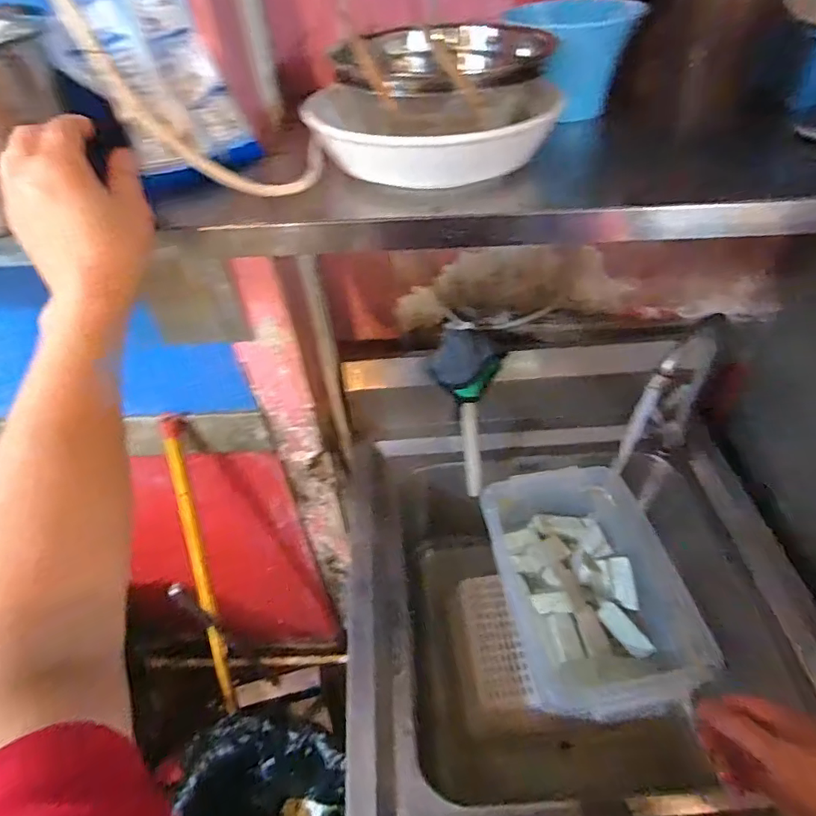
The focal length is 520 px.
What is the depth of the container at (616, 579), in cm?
75.6
